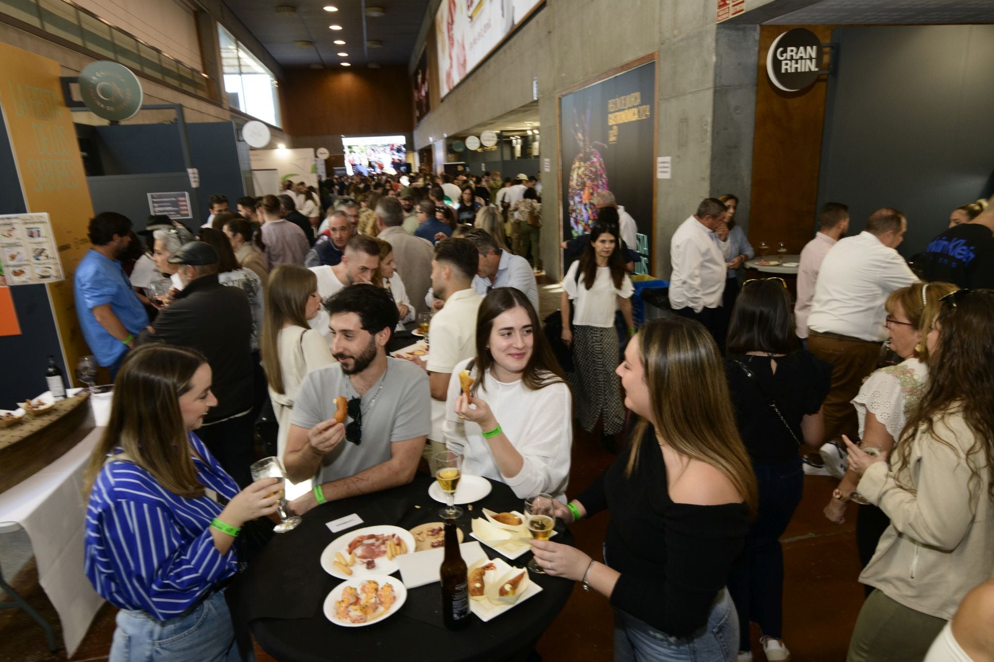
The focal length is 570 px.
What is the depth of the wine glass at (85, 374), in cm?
332.2
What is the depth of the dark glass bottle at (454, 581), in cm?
151.2
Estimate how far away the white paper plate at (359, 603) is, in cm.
161.3
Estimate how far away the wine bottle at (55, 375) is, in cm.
318.4
